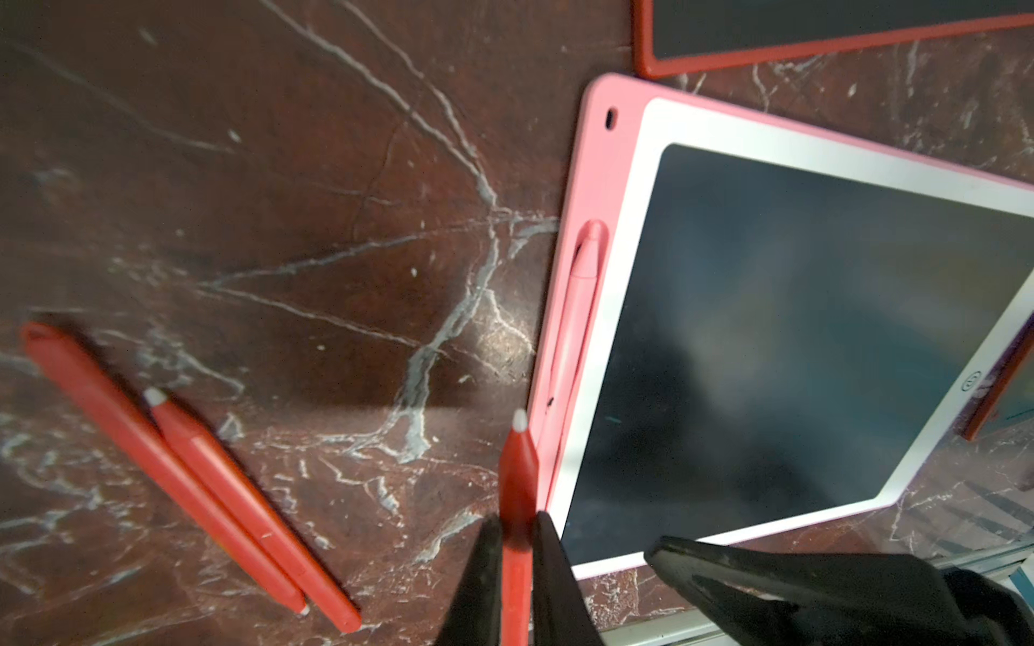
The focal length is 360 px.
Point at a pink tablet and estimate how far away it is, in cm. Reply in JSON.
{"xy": [809, 290], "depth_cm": 13.8}
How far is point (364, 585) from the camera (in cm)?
14.0
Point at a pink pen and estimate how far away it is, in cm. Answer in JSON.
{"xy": [583, 279], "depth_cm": 10.7}
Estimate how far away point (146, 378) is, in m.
0.09
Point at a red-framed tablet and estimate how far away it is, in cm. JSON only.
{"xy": [691, 34], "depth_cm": 8.9}
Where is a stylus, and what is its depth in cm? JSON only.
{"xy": [199, 449], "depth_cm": 9.6}
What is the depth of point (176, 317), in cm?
8.5
